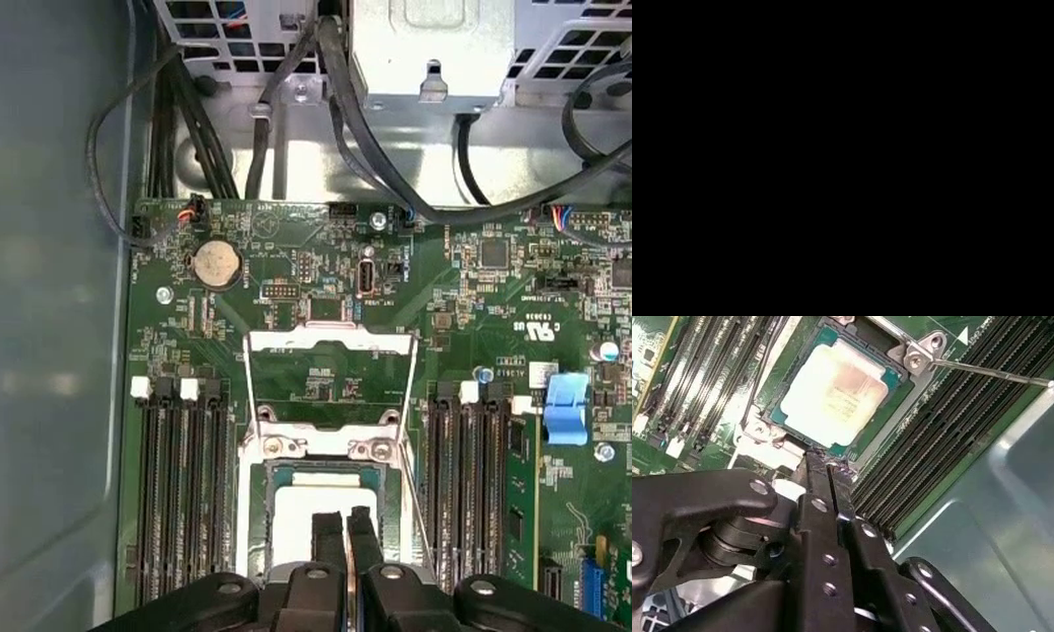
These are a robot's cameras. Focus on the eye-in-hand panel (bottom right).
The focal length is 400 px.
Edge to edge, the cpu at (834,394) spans 44 millimetres.
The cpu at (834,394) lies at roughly 198 millimetres from the camera.
